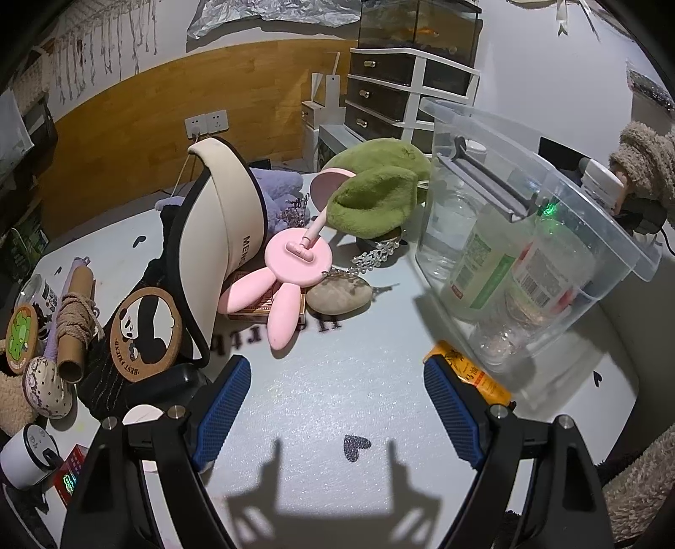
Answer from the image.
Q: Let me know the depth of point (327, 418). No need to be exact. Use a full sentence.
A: Along the camera's viewing axis, point (327, 418) is 21 cm out.
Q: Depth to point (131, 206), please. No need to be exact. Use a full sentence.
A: Point (131, 206) is at a depth of 78 cm.
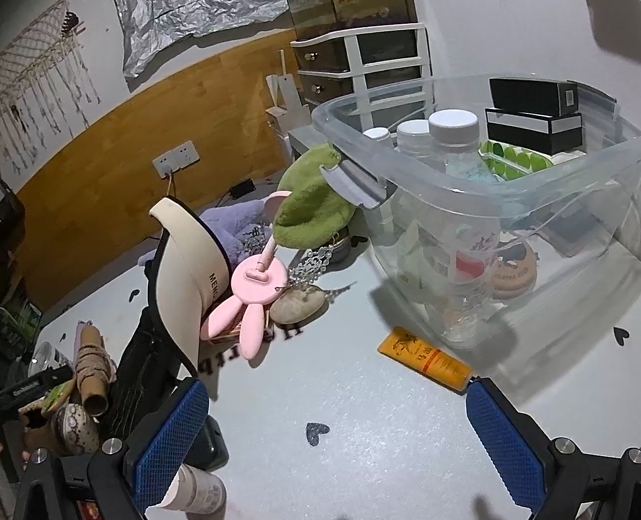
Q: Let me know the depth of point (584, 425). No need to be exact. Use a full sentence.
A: Along the camera's viewing axis, point (584, 425) is 17 cm out.
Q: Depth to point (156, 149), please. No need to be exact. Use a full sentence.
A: Point (156, 149) is at a depth of 96 cm.
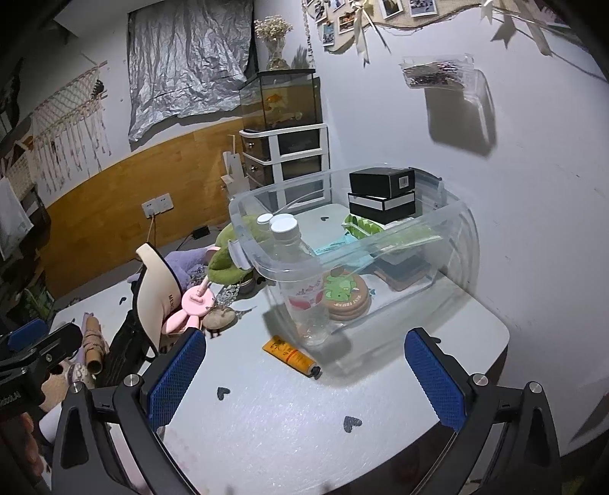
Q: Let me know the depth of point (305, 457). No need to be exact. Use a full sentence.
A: Along the camera's viewing axis, point (305, 457) is 23 cm out.
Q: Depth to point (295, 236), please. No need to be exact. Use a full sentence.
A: Point (295, 236) is at a depth of 26 cm.
